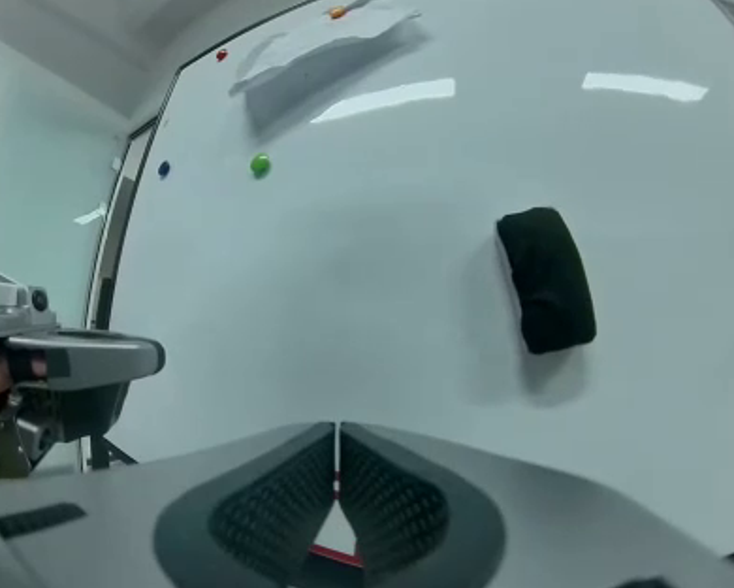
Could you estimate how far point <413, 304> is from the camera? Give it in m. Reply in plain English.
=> The z-distance from the camera to point <413, 304> is 0.260 meters.
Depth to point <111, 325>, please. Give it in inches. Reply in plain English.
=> The camera sees point <111, 325> at a depth of 15.9 inches.
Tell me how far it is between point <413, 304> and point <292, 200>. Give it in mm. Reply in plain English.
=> As the crow flies, point <413, 304> to point <292, 200> is 202 millimeters.
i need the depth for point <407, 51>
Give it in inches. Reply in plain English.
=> Point <407, 51> sits 14.1 inches from the camera.
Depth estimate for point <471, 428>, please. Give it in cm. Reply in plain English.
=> Relative to the camera, point <471, 428> sits at a depth of 21.6 centimeters.
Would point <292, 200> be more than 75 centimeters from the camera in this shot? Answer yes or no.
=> No
